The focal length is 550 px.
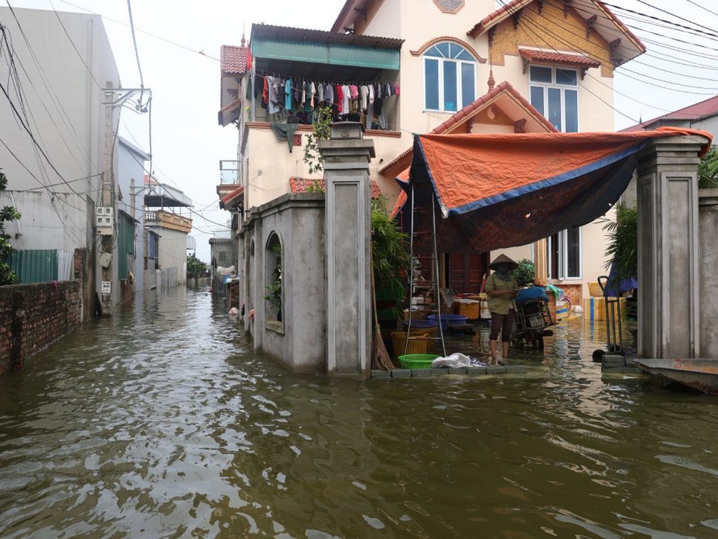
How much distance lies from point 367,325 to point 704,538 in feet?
16.8

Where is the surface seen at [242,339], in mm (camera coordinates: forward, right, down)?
(13046, -2740, 1640)

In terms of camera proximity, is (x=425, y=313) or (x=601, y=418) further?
(x=425, y=313)

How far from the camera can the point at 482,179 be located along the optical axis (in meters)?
7.31

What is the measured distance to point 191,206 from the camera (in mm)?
43714

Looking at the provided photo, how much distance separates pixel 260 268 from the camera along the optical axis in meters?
10.6

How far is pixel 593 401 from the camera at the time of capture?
6545 millimetres

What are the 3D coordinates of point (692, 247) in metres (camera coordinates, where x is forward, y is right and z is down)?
(7.19, 4.39, -0.29)

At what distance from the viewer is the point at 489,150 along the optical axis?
24.4 feet

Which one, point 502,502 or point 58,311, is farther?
point 58,311

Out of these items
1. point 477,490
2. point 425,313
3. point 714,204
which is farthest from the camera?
point 425,313

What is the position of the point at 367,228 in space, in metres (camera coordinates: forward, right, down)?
(8.06, 0.13, -0.60)

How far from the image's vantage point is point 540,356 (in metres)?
9.94

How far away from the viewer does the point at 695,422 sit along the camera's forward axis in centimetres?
556

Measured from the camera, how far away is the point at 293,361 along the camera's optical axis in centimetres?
826

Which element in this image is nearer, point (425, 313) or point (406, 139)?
point (425, 313)

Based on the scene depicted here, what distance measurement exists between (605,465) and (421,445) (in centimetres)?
154

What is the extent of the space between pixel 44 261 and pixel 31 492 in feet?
43.8

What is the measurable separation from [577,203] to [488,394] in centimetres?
352

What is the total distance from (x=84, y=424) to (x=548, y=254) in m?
14.6

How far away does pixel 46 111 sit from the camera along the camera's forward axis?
64.3ft

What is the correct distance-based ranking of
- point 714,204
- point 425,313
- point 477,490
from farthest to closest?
point 425,313 > point 714,204 > point 477,490

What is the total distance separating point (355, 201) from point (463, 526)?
5293mm
